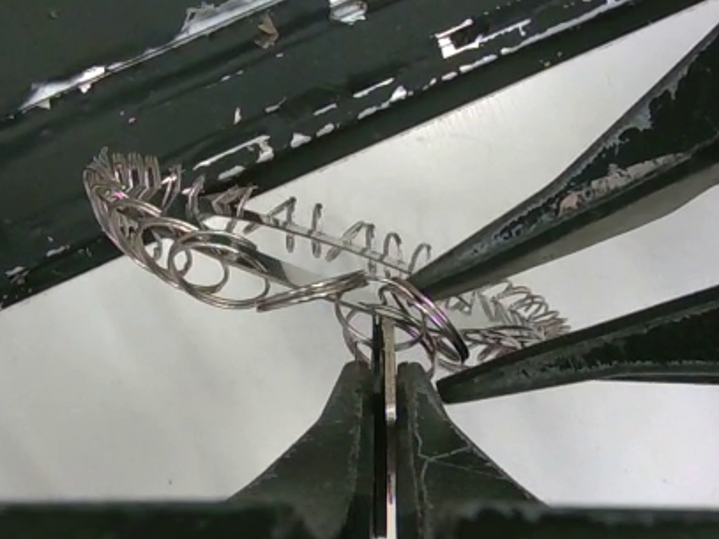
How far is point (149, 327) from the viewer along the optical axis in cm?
32.0

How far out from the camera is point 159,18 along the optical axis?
0.297 m

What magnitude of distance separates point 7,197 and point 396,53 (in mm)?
179

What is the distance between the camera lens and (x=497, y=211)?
330 mm

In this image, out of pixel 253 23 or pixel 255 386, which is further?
pixel 255 386

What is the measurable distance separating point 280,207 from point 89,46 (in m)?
0.102

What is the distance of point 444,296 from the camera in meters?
0.136

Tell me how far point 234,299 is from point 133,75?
10.4 cm

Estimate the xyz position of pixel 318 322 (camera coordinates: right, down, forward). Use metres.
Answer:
(-0.019, 0.025, 0.328)

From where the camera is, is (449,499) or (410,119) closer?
(449,499)

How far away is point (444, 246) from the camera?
33.0 cm

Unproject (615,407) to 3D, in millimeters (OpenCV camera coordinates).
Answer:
(135, 72, 352)

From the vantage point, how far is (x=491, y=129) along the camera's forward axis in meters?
0.324

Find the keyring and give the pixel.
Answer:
[212,251]

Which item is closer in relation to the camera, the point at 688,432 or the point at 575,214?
the point at 575,214

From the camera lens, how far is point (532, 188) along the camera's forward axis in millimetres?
330

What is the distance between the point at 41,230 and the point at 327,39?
150mm

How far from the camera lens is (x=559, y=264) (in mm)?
337
